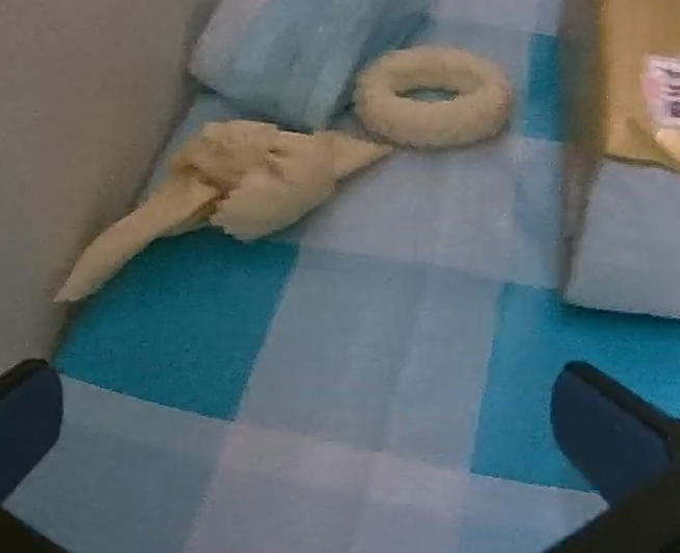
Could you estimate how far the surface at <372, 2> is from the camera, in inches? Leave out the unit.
9.5
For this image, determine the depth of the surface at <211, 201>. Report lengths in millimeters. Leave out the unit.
207
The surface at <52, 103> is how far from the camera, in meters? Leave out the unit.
0.179
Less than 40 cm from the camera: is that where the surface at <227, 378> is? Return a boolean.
True
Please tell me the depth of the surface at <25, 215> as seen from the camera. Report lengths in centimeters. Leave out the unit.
17.8
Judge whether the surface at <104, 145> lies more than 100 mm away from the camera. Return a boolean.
True
